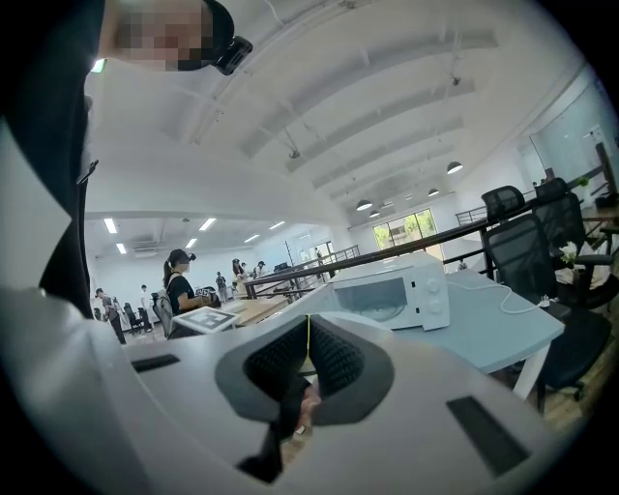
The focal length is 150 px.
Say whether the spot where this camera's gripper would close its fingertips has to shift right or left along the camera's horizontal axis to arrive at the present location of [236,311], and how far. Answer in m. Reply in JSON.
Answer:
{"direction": "left", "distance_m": 0.823}

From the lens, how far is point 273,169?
3.476 metres

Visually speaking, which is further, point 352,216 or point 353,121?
point 352,216

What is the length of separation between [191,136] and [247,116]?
0.982m

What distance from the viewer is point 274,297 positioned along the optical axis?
6.124 ft

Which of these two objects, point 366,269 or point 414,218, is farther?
point 414,218

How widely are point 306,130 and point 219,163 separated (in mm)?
1927

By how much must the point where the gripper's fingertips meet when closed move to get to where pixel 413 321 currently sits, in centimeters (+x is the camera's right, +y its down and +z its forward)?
(39.3, 23.9, 33.2)

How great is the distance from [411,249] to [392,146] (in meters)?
4.334

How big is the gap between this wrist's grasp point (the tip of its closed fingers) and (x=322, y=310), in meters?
0.455

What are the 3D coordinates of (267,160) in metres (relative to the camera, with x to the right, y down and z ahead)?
(-1.039, -2.045, 3.231)

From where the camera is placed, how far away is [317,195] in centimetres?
523.5

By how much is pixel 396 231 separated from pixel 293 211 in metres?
4.118

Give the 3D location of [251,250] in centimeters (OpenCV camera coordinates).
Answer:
(-219.8, 29.1, 533.0)

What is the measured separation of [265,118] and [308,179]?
8.980 ft

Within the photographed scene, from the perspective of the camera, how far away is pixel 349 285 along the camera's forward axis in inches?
22.02

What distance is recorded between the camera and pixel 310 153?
11.520ft

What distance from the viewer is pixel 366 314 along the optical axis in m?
0.614

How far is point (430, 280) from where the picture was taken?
383 mm

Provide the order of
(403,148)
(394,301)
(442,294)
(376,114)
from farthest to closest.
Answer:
(403,148) > (376,114) > (394,301) > (442,294)

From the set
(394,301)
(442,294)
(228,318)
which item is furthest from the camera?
(394,301)

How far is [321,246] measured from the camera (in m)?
5.331

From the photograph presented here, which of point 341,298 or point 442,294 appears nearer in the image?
point 442,294

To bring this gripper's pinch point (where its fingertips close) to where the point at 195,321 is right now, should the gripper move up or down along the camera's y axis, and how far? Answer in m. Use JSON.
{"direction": "down", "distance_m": 0.032}

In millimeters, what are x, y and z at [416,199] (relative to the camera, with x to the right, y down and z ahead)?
(4281, -1754, 4986)

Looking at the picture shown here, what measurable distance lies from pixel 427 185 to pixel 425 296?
646.1 centimetres

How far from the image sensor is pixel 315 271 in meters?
1.473
